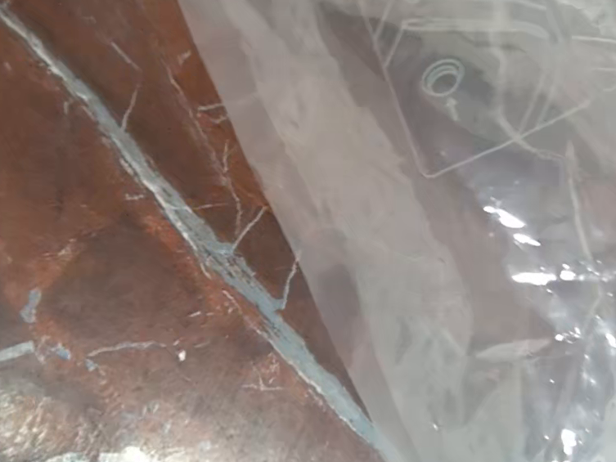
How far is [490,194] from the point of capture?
0.542ft

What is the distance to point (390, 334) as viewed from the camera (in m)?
0.167

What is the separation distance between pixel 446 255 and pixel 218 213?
69mm

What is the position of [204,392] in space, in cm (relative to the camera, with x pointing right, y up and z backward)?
(-2.8, -4.3, -16.0)

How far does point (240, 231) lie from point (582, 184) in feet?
0.361

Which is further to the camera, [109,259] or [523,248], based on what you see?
[523,248]

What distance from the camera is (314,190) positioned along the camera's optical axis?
15.6cm

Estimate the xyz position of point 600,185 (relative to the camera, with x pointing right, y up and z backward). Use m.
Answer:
(0.097, 0.014, -0.171)

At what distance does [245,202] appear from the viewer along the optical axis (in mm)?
153

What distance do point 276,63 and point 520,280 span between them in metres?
0.099

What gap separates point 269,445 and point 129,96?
0.100m

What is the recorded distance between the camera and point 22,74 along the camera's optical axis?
139 millimetres

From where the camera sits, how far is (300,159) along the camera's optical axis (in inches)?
6.04

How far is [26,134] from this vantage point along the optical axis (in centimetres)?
14.1

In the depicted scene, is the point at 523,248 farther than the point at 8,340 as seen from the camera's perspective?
Yes

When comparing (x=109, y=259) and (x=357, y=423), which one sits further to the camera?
(x=357, y=423)

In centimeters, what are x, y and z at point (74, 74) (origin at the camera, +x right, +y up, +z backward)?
(-5.6, 3.6, -14.1)

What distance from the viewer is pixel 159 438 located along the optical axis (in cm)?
16.0

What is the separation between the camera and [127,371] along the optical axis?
6.10 inches

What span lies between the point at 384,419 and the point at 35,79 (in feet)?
0.427

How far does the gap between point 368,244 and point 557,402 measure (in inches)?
3.47
